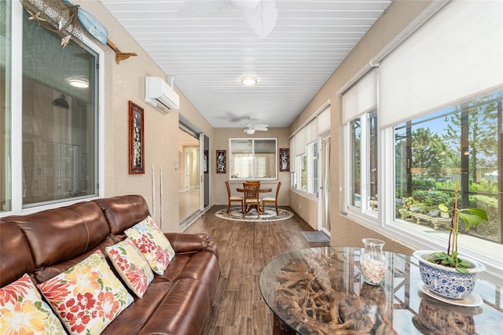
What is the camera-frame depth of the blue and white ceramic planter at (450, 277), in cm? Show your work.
Edges: (413, 254), (484, 269)
Actual size parallel to the image plane: about 31.7 cm
Size in pixels = sqrt((484 - 413)^2 + (269 - 254)^2) = 73 px
Focal length: about 220 px
Depth = focal length * actual size / size in pixels = 220 * 31.7 / 73 = 95.5 cm
